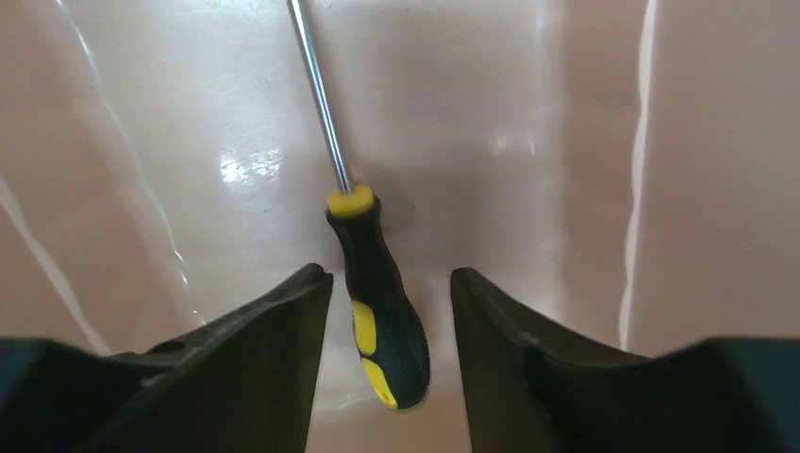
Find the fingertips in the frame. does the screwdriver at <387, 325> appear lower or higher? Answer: Lower
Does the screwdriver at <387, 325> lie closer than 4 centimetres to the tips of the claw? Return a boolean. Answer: True
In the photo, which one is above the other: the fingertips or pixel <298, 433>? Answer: The fingertips
